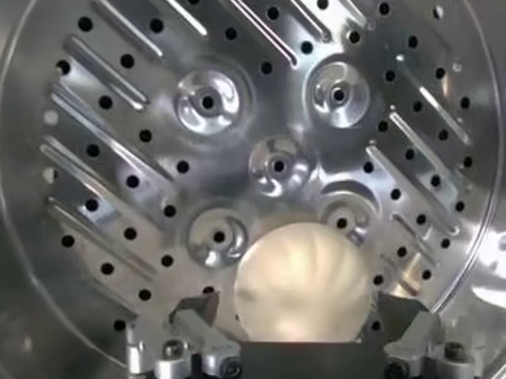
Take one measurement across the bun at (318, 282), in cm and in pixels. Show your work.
Physical span ≈ 8.1 cm
Edges: (234, 282), (372, 282)
Span in pixels = 372 − 234 = 138 px
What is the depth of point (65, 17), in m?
0.20
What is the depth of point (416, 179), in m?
0.26
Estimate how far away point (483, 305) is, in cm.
23.5
